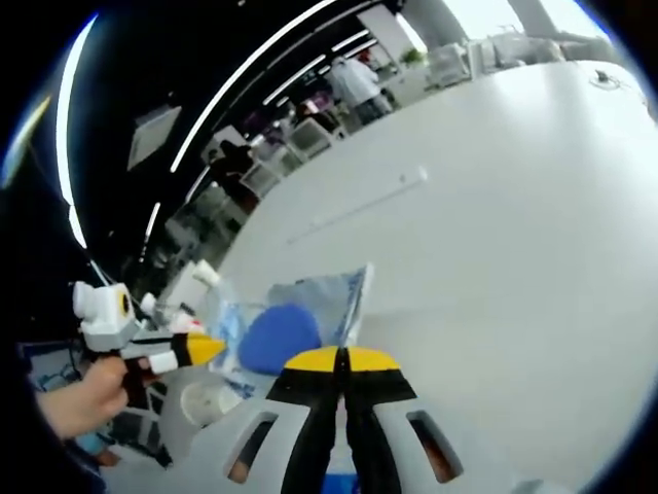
From where the picture was taken, pixel x=158, y=306 is about 25.0 cm away.
From where the picture was taken, pixel x=215, y=126 is about 376.4 cm away.
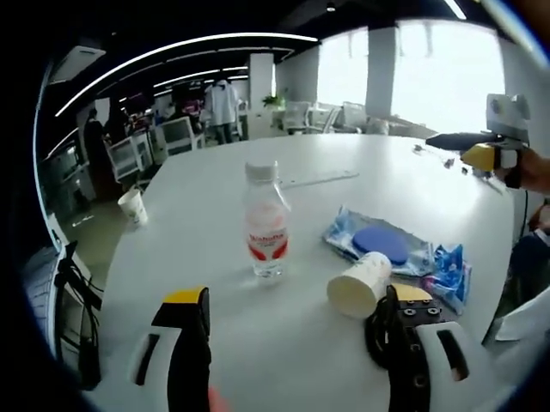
From where the picture was taken, pixel x=203, y=75 is about 381.7 cm away.
From where the picture was taken, pixel x=193, y=263 is about 28.0 cm away.
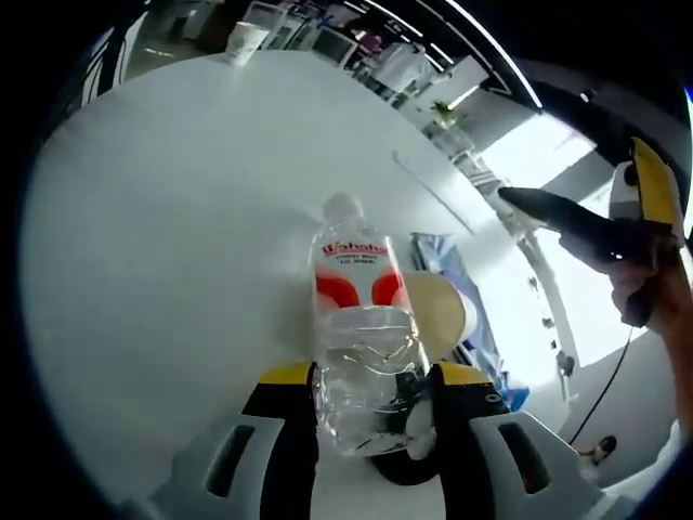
From where the picture was taken, pixel x=499, y=109 is about 362.3 cm away.
From where the picture was taken, pixel x=236, y=298 is about 12.0 cm away.
